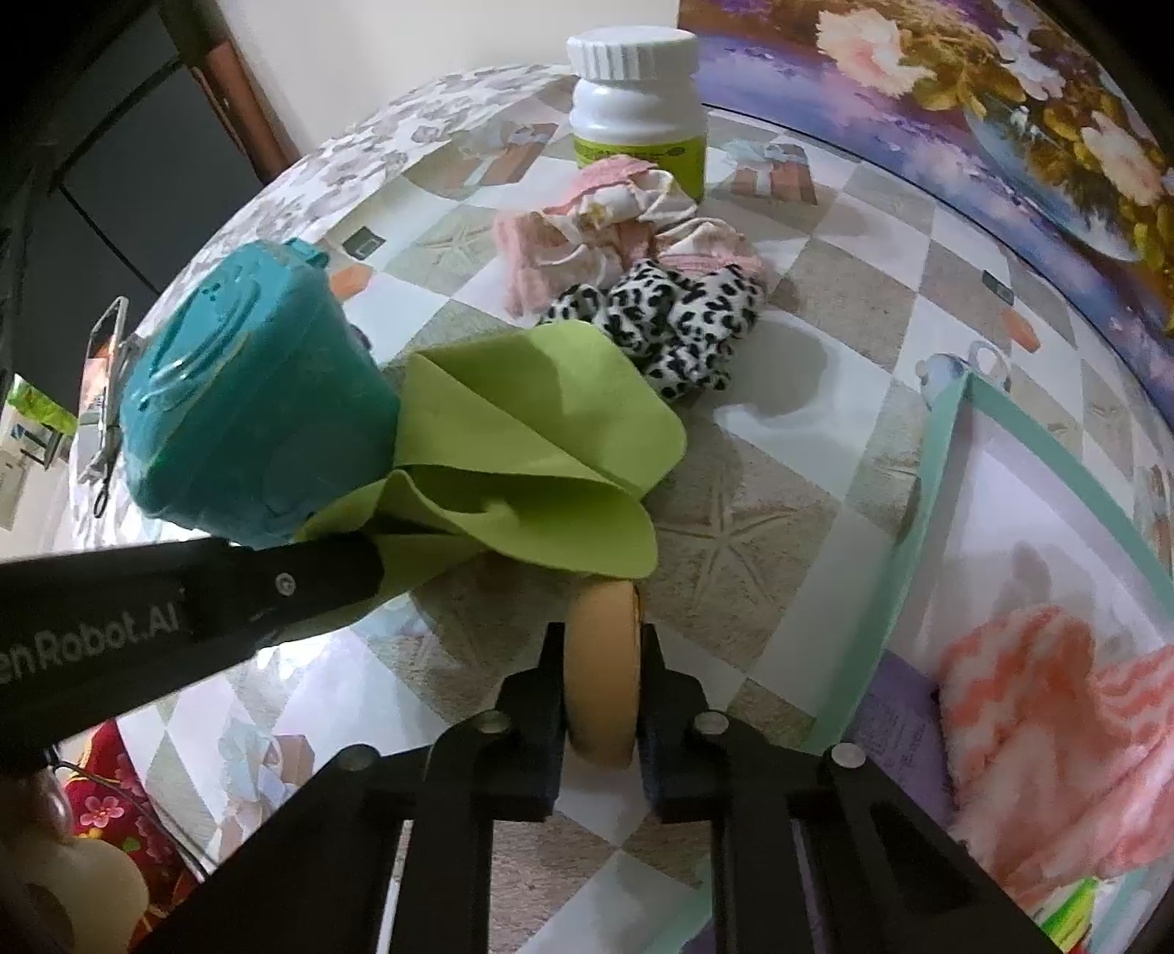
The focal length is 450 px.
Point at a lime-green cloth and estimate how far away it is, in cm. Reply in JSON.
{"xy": [543, 439], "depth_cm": 11.6}
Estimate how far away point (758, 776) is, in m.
0.060
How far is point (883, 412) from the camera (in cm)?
14.3
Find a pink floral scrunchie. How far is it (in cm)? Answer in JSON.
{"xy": [624, 219], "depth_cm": 13.7}
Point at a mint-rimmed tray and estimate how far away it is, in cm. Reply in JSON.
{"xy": [946, 439], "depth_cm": 10.5}
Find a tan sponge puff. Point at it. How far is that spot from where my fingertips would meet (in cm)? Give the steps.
Where the fingertips would meet: pixel (598, 641), depth: about 12.9 cm
Tan sponge puff: pixel (602, 682), depth: about 8.5 cm
Forward = object depth - fingertip depth = 8.5 - 12.9 = -4.4 cm
Right of the fingertips: about 0.1 cm
Down from the fingertips: about -0.4 cm
Straight-line distance = sqrt(forward^2 + right^2 + down^2) = sqrt((-4.4)^2 + 0.1^2 + (-0.4)^2) = 4.4 cm
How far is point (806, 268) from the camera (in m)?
0.169
